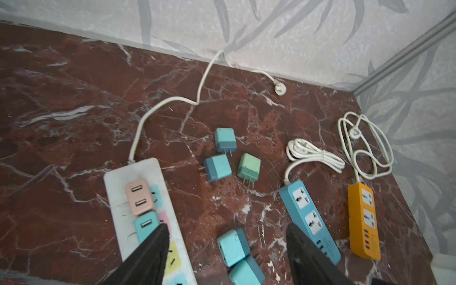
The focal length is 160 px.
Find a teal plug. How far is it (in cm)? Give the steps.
Pixel: (217, 166)
Edges: (205, 171), (229, 164)
Size in pixels = √((229 - 205)² + (171 - 164)²) = 25 px
Physical size ≈ 4.8 cm
Depth = focal length · physical size / size in pixels = 160 · 4.8 / 25 = 30.7 cm
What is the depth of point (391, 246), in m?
0.419
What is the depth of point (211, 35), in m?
0.431
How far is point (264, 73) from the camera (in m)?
0.511
